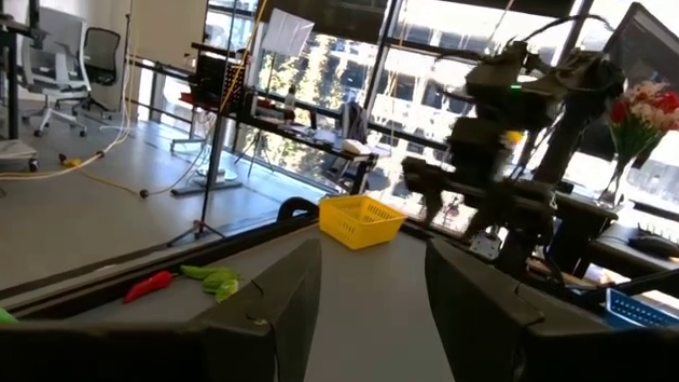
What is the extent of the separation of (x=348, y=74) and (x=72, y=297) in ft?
11.080

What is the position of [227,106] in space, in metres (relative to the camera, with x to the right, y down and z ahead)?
(-0.722, -0.548, 2.270)

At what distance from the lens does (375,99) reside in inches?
133.40

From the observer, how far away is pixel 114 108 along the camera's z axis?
396.6cm

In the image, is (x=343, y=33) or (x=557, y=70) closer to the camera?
(x=557, y=70)

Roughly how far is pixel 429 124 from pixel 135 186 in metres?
2.533

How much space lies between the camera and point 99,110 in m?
4.093

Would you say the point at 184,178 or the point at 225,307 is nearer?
the point at 225,307

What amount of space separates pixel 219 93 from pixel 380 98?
64.26 inches

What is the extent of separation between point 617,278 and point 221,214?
93.18 inches

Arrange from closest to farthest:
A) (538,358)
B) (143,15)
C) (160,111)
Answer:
(538,358)
(143,15)
(160,111)

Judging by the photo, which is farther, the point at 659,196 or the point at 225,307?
the point at 659,196

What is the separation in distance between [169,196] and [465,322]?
9.550 ft

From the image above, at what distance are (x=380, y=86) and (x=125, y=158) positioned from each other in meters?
2.478

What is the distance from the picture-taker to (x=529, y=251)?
25.78 inches

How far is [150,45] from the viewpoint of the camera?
359.3cm

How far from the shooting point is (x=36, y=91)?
125.98 inches

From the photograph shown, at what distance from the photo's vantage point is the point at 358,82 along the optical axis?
3.417 meters

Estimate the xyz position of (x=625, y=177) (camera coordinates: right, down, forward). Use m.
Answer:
(0.792, -0.038, 0.949)

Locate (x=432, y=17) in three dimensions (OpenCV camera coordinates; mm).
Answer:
(827, -1536, 3091)

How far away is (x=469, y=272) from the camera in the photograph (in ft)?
0.261

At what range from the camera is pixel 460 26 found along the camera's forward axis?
118.78 inches

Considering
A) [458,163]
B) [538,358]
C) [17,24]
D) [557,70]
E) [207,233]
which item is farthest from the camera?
[17,24]
